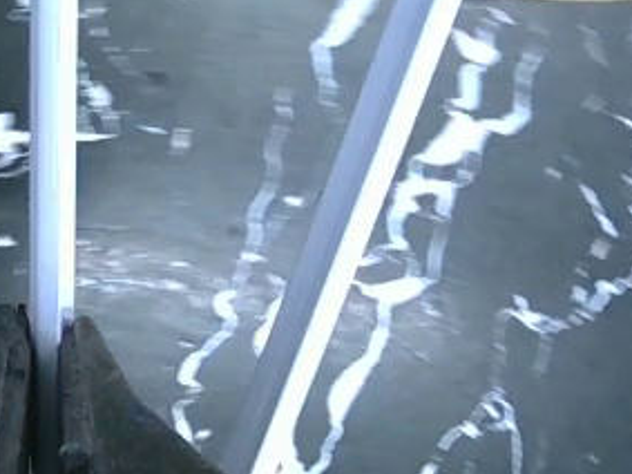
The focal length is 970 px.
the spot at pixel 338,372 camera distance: 30 centimetres
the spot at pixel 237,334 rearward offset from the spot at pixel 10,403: 19 centimetres
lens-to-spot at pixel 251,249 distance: 28 centimetres
